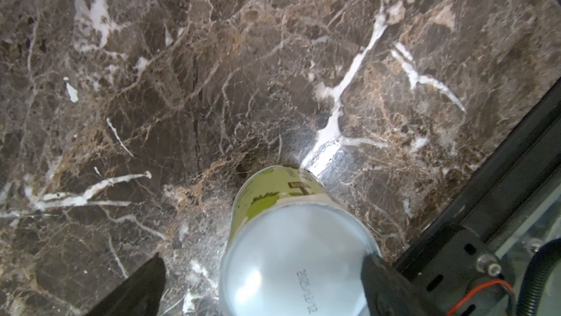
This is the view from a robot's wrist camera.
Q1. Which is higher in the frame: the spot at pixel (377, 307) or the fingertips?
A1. the fingertips

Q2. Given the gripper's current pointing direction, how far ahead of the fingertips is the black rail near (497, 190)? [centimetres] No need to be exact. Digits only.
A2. 6

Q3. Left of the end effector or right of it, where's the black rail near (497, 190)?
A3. right

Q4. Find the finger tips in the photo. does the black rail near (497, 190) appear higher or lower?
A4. higher

